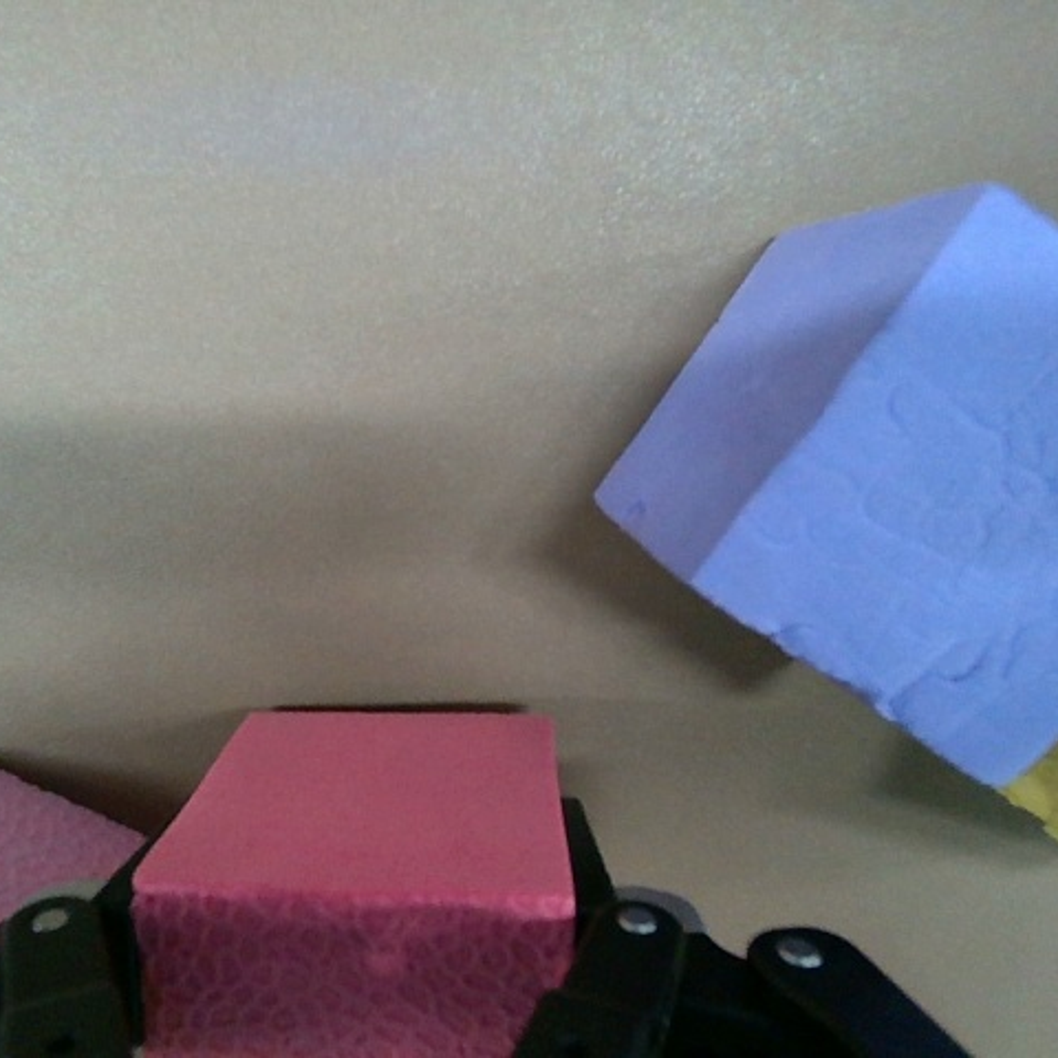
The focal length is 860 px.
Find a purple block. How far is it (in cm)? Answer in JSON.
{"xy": [880, 468], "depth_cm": 10.6}
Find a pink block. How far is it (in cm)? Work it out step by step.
Location: (355, 893)
Edge pixels: (135, 884), (571, 884)
Apparent size = 571 - 135 = 436 px
Actual size ≈ 5.9 cm
Distance = focal length × actual size / apparent size = 860 × 5.9 / 436 = 11.6 cm
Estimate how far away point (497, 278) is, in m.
0.156
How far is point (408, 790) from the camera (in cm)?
13.8
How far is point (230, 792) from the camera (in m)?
0.138
